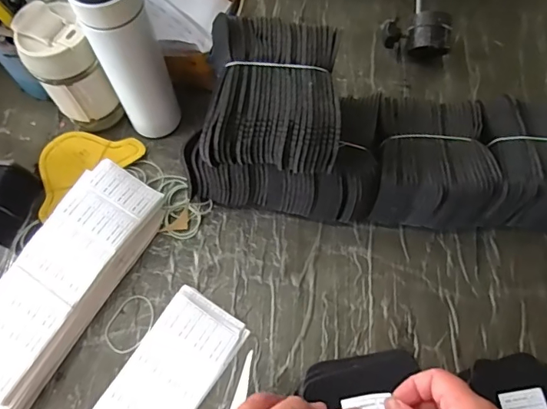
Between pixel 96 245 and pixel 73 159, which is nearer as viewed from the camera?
pixel 96 245

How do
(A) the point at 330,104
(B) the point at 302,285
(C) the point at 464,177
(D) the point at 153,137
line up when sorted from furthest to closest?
1. (D) the point at 153,137
2. (B) the point at 302,285
3. (C) the point at 464,177
4. (A) the point at 330,104

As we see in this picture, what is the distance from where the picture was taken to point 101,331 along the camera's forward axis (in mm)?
511

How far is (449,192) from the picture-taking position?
0.472 metres

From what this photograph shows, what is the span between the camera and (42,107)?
60.7 cm

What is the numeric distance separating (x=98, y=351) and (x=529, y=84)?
2.042 feet

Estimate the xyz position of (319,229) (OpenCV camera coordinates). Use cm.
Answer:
(5.4, 3.0, 55.2)

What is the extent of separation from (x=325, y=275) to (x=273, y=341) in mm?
92

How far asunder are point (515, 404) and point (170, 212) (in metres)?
0.406

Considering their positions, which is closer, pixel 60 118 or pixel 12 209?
pixel 12 209

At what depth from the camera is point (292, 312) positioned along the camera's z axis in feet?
1.695

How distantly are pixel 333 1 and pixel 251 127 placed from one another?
0.360 metres

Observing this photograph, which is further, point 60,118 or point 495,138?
point 60,118

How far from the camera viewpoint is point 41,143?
1.945 feet

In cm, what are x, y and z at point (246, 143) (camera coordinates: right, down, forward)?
(-2.5, -5.5, 42.3)

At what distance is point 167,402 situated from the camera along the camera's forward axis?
478mm

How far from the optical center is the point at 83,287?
0.485 metres

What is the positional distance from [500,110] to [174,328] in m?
0.424

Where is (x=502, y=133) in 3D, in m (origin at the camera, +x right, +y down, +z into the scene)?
(0.243, -0.076, 0.493)

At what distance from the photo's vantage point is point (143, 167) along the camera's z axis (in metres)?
0.584

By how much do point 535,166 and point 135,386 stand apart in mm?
460

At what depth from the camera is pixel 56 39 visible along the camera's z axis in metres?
0.468

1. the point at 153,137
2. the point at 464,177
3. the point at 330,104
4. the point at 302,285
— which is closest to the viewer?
the point at 330,104
